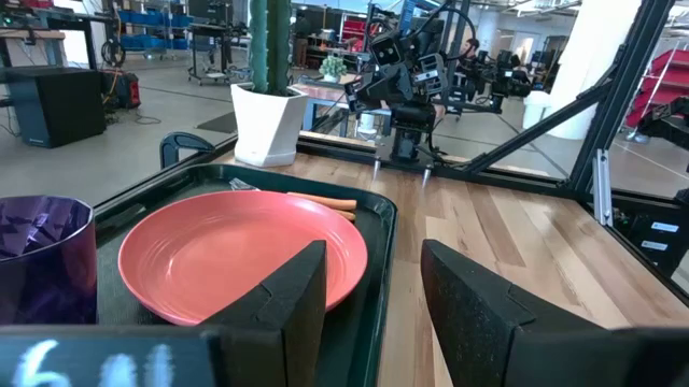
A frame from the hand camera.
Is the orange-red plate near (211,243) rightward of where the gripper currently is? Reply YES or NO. NO.
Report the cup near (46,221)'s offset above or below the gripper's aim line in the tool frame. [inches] Down: 1.9 in.
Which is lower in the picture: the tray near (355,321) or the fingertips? The tray near (355,321).
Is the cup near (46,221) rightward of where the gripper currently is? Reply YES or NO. NO.
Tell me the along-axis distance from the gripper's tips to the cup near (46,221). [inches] ~5.3 in.
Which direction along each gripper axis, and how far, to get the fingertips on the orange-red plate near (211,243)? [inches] Left: 6.8 in, down: 5.5 in and forward: 10.8 in.
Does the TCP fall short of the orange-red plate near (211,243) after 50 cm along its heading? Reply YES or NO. NO.
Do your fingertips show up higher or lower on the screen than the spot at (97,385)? Higher.
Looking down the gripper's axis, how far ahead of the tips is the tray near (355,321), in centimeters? ~17.7 cm.
